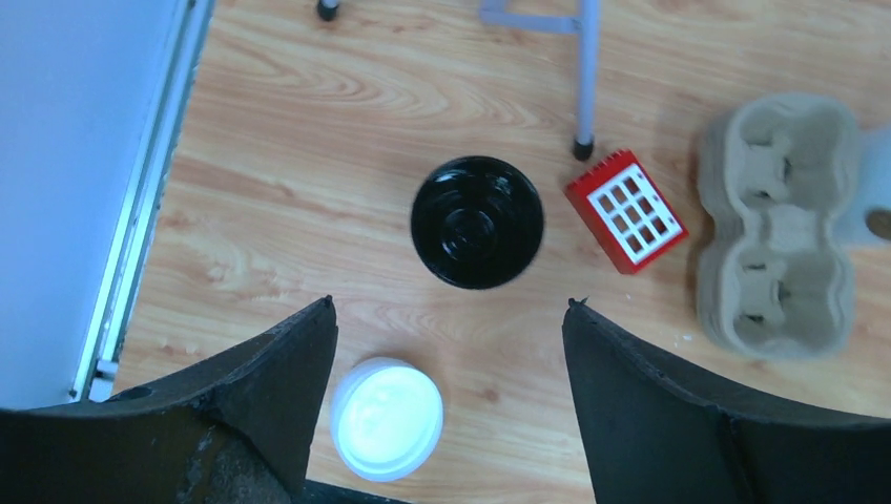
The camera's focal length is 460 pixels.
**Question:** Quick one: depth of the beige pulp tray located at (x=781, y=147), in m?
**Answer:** 0.40m

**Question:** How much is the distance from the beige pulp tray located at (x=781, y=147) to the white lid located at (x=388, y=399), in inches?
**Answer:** 16in

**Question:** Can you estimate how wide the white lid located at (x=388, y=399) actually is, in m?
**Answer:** 0.09m

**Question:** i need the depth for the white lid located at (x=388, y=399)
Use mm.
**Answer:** 375mm

